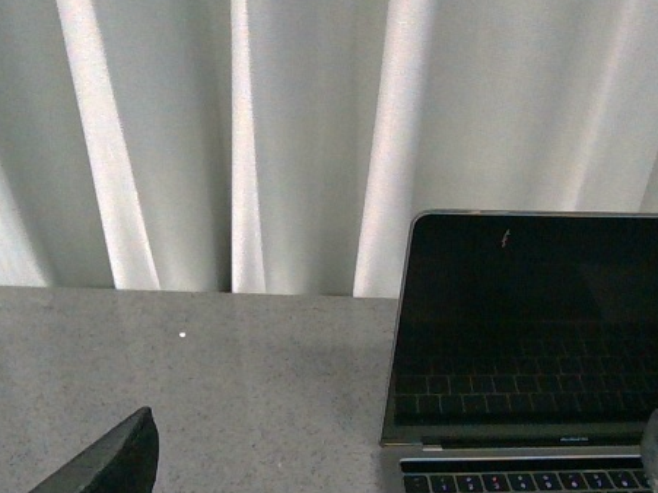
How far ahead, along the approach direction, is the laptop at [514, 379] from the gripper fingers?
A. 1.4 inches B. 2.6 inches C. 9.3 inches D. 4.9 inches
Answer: C. 9.3 inches
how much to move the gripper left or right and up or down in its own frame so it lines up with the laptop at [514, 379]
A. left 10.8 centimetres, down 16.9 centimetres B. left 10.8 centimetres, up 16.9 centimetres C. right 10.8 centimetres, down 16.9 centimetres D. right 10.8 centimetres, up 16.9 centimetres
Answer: C. right 10.8 centimetres, down 16.9 centimetres
